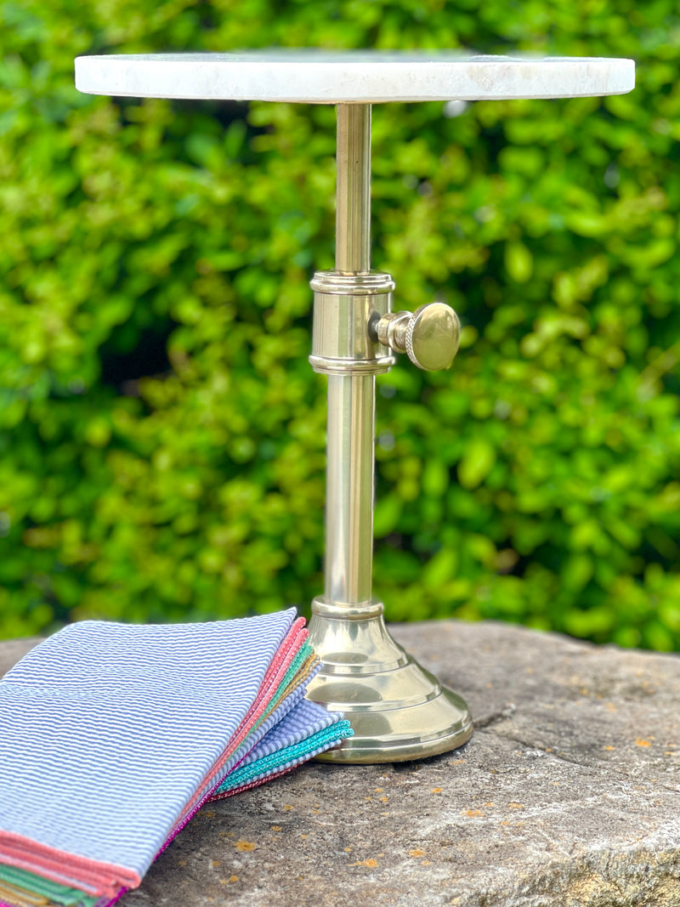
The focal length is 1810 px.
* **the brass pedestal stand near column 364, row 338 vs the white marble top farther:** the brass pedestal stand
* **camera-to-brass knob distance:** 97 centimetres
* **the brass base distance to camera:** 104 centimetres
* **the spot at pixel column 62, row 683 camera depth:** 100 centimetres
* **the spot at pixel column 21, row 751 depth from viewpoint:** 93 centimetres
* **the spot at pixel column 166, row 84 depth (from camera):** 89 centimetres
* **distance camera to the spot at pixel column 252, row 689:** 96 centimetres
